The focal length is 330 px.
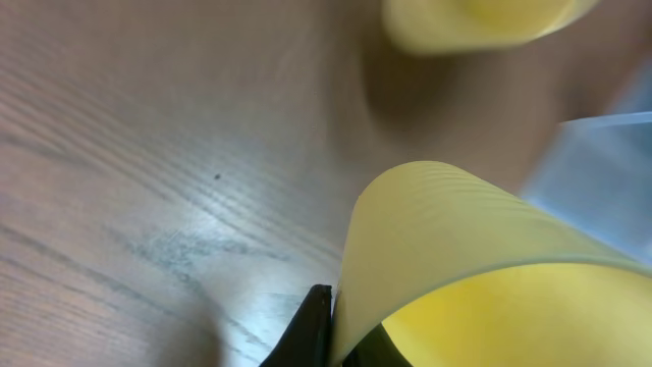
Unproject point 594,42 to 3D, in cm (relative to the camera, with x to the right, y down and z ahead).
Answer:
(17.7, -9.4, 21.8)

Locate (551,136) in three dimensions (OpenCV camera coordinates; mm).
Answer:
(156, -33, 230)

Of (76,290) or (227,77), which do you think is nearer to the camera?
(227,77)

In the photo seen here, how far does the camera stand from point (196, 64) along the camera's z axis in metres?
0.201

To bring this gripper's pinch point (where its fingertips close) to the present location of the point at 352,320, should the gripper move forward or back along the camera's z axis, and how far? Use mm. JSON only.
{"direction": "back", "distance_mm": 28}

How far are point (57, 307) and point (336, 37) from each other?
0.860 feet

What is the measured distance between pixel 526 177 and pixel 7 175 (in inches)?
13.51

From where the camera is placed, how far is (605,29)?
217 millimetres

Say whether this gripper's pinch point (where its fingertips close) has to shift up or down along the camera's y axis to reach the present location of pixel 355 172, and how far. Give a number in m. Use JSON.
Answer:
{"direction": "up", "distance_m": 0.041}

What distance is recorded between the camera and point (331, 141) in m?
0.218

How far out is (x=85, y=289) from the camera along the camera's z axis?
0.740ft

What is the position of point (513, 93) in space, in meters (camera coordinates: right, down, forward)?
(0.125, -0.061, 0.221)

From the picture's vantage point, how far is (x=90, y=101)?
7.90 inches

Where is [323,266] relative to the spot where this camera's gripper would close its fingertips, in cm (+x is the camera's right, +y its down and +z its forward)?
(-0.3, 2.5, 14.1)

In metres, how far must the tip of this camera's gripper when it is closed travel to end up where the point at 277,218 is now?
0.136

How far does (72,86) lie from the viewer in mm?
198

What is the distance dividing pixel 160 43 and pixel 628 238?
35.2 centimetres

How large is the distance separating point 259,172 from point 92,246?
0.123 m

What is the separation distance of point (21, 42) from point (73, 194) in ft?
0.303

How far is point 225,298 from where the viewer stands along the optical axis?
0.773 feet

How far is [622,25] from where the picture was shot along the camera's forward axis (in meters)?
0.218

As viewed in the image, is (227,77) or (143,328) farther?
(143,328)

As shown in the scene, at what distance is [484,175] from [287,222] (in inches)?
5.55

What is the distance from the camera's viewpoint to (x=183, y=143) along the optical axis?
0.691 ft

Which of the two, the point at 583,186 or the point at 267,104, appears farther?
the point at 583,186
